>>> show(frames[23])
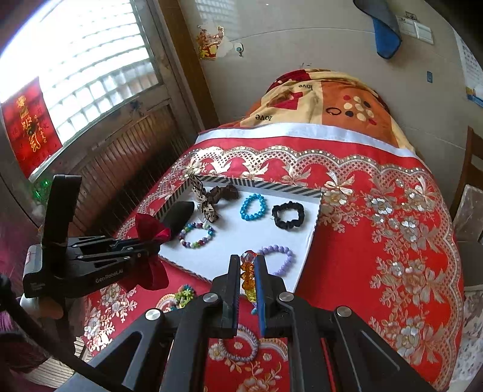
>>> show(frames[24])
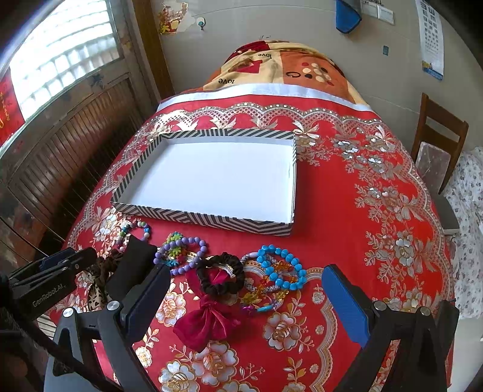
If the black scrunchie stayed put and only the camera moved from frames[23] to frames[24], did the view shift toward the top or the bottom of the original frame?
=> the top
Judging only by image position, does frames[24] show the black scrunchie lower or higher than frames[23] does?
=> lower
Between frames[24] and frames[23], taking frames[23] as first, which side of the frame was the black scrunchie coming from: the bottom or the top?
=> the top
